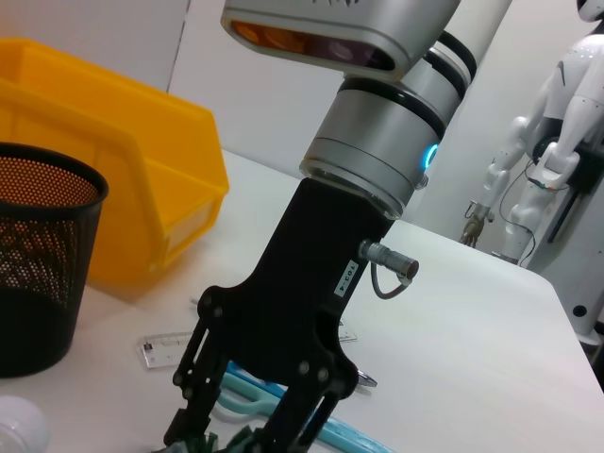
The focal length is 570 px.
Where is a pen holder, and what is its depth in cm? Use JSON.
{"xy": [38, 264], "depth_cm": 29.1}
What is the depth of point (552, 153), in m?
1.742
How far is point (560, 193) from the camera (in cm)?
187.0
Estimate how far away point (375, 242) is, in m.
0.252
